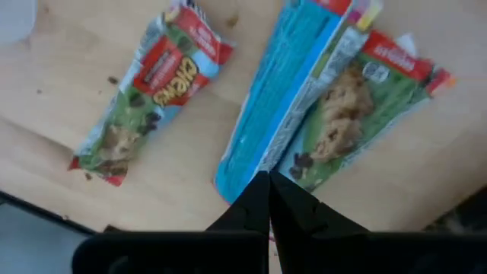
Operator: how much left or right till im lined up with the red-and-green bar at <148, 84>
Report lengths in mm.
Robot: 64 mm left, approximately.
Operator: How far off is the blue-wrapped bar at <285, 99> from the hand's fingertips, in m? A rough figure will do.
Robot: Roughly 0.04 m.
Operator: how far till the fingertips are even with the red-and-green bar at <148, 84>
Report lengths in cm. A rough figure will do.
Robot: Approx. 4 cm.
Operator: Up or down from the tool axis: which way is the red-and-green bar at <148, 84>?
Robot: It's up.
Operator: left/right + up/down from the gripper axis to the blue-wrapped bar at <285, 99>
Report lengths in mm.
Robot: It's 10 mm right and 31 mm up.
